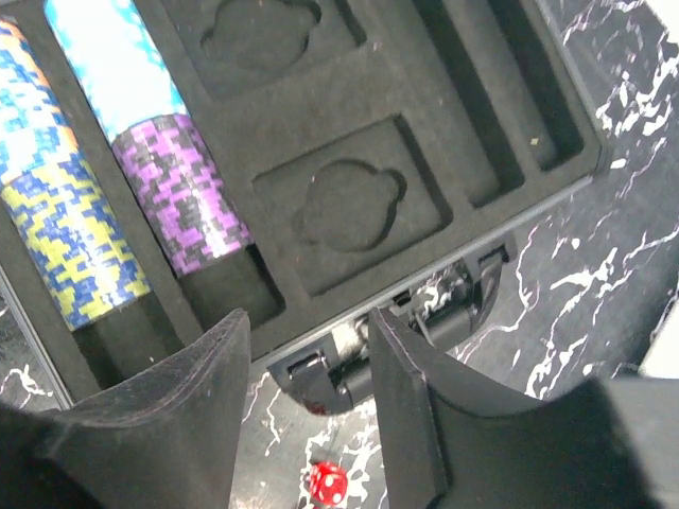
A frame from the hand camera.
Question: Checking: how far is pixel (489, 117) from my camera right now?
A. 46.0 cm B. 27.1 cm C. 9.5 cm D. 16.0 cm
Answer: B

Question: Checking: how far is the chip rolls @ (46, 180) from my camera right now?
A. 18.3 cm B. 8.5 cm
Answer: A

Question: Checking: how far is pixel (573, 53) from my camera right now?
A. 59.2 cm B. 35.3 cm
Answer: B

